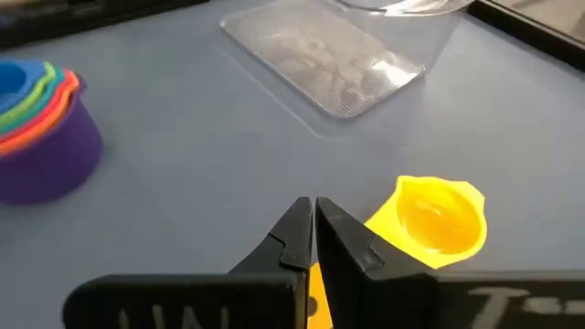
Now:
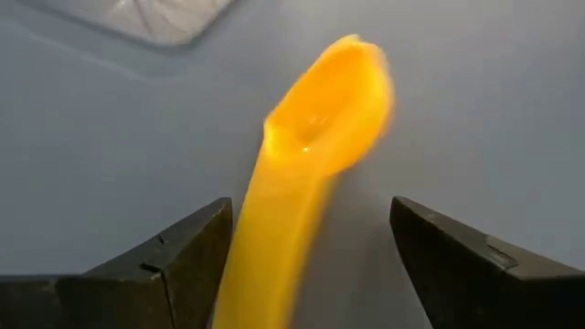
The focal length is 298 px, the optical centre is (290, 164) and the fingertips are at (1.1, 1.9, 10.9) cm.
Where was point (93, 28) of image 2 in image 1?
[295, 92]
